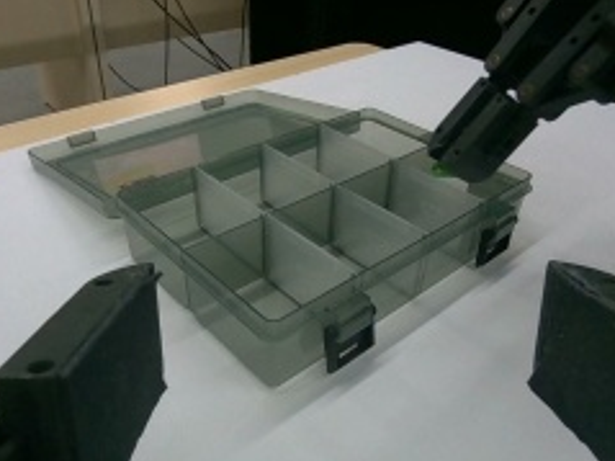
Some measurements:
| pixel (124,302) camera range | 84 mm. |
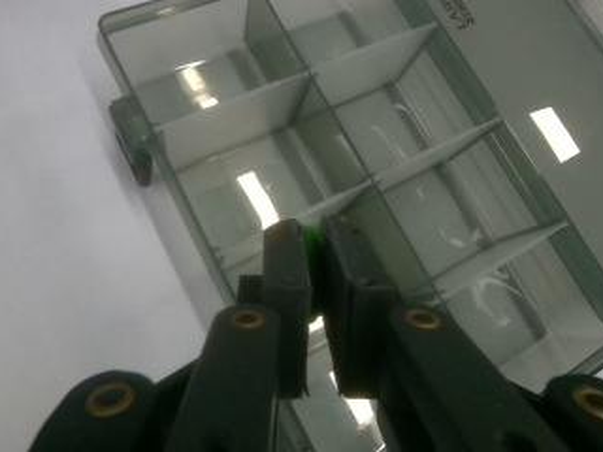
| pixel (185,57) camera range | 183 mm. |
